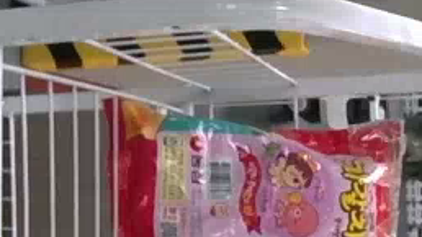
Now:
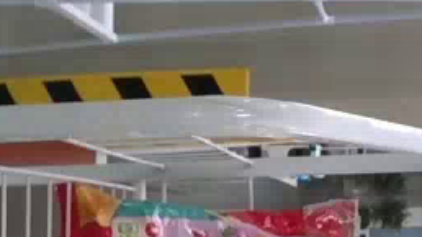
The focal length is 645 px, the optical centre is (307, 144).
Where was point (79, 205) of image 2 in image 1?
[125, 119]
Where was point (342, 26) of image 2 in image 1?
out of view
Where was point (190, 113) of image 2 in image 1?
[223, 5]
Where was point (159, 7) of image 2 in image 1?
out of view
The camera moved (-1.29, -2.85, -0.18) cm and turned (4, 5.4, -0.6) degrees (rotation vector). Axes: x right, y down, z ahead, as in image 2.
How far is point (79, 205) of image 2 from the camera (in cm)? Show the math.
Match in image 1: (125, 119)
Lens distortion: small
Corrected for the turn = (125, 119) rotated by (-4, -5.4, 0.6) degrees = (57, 162)
Parallax in y = 162 - 205 = -43 px
Pixels from centre = 162 - 144 = 18 px
Depth = (focal length * move down - pixels from centre * move ahead) / parallax = (645 * (-2.85) - 18 * (-0.18)) / (-43) = (-1838.25 - (-3.24)) / (-43) = -1835.01 / (-43) = 42.7 cm
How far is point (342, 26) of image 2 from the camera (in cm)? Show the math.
Match in image 1: out of view, so can't triangulate
Depth by eye: about 157.7 cm
